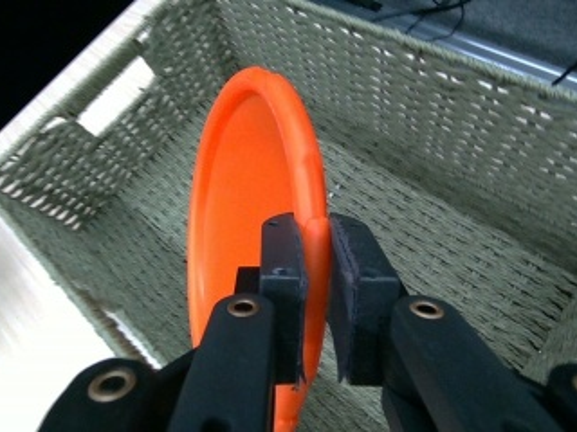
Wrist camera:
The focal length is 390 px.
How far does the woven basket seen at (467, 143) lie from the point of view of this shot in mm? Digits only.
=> 291
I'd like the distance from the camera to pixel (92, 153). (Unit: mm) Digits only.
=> 351
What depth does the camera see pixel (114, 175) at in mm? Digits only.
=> 384
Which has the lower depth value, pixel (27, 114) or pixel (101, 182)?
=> pixel (101, 182)
